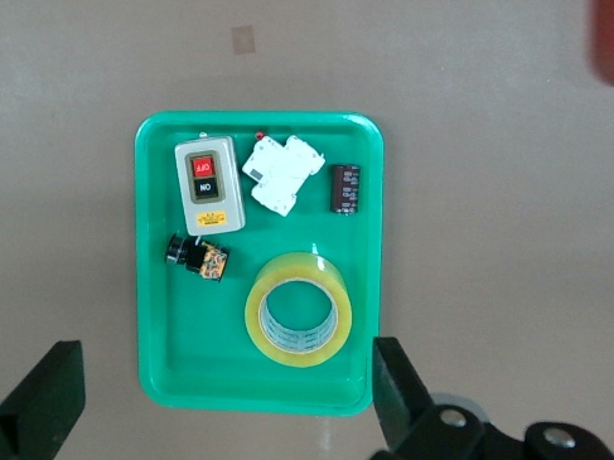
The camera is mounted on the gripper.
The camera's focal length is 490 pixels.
Before grasping the green tray at <150, 361>, should you move the gripper right?
[A] No [B] Yes

A

what's the forward distance to the green tray at <150, 361> from the fingertips along the gripper's pointing direction
[A] 241 millimetres [B] 368 millimetres [C] 157 millimetres [D] 563 millimetres

B

